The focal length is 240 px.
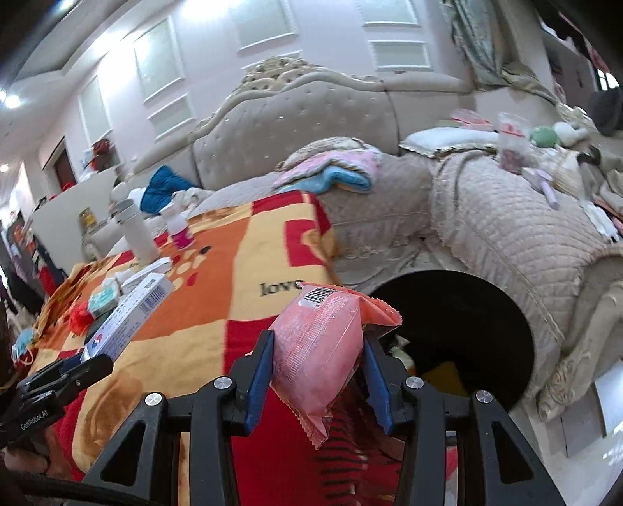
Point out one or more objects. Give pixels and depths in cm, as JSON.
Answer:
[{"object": "pink plastic packet", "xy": [319, 346], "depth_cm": 10.1}, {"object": "bin", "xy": [467, 311], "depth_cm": 25.5}, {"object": "quilted sofa", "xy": [506, 218], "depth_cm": 52.8}]

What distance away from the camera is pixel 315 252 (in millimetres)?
351

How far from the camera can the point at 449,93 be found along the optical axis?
118.4 centimetres

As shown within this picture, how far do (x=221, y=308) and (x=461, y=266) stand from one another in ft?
3.23

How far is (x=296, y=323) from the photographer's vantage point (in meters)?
0.12

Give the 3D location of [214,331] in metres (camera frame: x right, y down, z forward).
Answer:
(-0.107, 0.060, 0.243)

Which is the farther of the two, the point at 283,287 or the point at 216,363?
the point at 283,287

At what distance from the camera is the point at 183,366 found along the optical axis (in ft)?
0.70

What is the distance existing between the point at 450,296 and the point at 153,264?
0.53 meters

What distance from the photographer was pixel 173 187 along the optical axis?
5.139ft

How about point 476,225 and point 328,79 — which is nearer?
point 476,225

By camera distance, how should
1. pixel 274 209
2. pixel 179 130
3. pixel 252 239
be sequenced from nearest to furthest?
pixel 252 239, pixel 274 209, pixel 179 130

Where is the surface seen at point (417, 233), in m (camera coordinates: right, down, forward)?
(0.531, -0.219, 1.128)

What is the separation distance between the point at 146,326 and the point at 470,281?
45.1 cm

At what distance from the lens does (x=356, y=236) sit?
1128mm

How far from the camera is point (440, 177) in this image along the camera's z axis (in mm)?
930

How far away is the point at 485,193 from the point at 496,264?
0.26 m

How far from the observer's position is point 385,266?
1.09 meters
